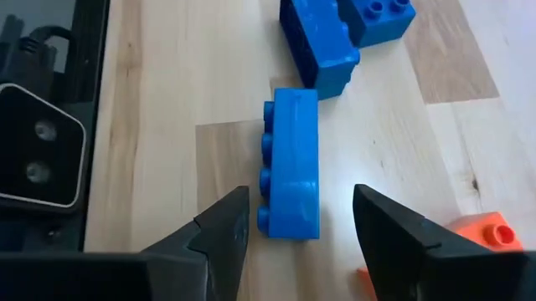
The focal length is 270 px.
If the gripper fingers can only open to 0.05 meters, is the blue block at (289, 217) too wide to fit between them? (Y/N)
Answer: N
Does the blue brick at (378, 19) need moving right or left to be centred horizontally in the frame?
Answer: left
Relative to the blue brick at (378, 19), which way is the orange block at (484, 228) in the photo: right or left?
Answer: right
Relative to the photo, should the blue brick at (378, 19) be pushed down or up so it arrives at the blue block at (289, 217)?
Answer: down
